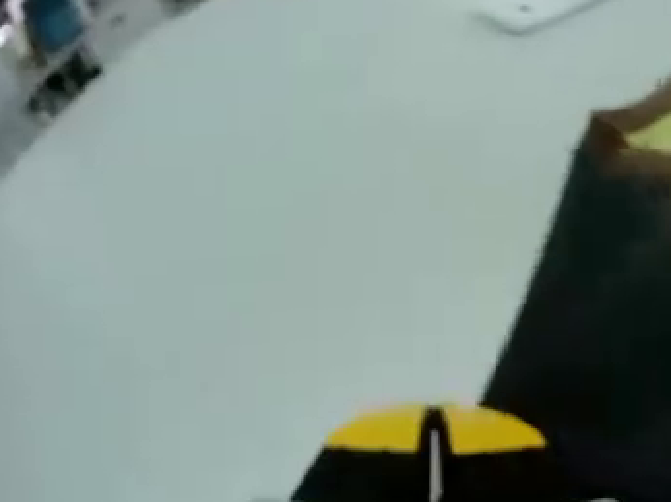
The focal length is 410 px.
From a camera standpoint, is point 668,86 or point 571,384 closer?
point 571,384

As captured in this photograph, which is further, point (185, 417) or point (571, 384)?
point (185, 417)

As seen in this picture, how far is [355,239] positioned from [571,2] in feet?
0.84

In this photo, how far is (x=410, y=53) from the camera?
263mm

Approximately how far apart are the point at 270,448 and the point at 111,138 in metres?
0.39

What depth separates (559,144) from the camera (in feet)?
0.57

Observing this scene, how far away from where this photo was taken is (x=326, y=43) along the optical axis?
12.51 inches

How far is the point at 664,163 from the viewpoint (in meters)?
0.14

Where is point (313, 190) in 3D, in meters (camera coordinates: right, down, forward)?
(-0.012, -0.032, 0.220)

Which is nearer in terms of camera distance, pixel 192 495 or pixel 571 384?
pixel 571 384

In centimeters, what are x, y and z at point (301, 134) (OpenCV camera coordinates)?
(-2.3, -7.2, 25.3)

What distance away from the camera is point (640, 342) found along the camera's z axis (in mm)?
111

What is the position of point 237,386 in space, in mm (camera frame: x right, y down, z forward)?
(-45, 59, 174)

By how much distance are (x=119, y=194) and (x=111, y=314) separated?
4.80 inches

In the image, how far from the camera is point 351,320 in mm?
169

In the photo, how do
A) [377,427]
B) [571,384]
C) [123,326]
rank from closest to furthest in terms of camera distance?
1. [377,427]
2. [571,384]
3. [123,326]

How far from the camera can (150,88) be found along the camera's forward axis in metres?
0.43

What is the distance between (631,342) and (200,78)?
41.4 cm

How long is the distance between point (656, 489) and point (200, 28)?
2.114 ft

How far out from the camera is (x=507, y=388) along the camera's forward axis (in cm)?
12.7

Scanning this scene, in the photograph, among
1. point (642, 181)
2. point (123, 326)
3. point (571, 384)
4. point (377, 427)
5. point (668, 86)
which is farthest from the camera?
point (123, 326)

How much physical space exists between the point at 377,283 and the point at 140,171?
25.0 cm

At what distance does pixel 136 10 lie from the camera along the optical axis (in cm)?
158.0
